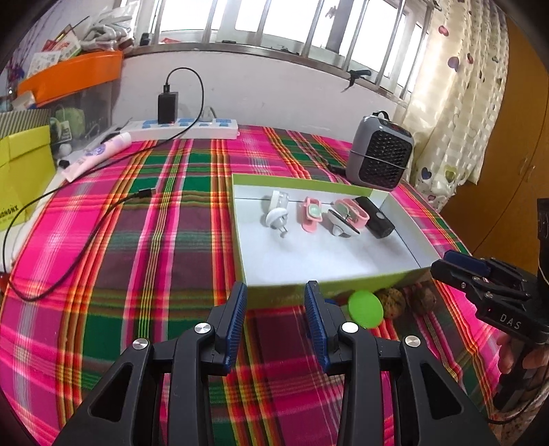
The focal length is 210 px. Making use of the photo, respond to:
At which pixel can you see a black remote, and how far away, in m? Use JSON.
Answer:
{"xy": [375, 218], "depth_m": 0.255}

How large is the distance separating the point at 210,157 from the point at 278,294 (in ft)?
0.873

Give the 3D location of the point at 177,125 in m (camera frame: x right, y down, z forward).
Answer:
(-0.194, -0.199, 0.363)

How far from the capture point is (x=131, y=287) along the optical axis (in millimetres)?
141

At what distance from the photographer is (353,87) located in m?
0.541

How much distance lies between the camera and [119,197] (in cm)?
21.3

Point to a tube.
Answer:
(98,156)

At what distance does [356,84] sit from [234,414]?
77.2cm

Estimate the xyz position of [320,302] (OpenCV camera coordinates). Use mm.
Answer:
(22, 38, 95)

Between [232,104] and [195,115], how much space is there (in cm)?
10.7

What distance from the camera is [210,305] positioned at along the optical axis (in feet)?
0.489

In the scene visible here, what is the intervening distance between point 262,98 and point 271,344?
586mm

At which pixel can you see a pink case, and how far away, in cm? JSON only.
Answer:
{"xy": [311, 214], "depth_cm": 22.4}

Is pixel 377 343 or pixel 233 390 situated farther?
pixel 233 390

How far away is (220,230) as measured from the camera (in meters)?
0.211

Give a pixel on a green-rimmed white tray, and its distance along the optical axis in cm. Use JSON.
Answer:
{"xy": [320, 256], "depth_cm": 21.3}

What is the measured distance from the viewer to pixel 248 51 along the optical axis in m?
0.423

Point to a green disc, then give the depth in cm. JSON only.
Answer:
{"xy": [365, 308], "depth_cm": 14.1}

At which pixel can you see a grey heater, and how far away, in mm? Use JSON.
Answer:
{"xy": [378, 156], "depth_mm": 315}

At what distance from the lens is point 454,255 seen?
0.533ft

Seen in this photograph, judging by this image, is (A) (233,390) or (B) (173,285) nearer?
(A) (233,390)

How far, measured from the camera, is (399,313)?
0.519ft

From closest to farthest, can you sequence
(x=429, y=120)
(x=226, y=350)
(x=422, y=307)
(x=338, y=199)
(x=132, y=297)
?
(x=226, y=350)
(x=132, y=297)
(x=422, y=307)
(x=338, y=199)
(x=429, y=120)
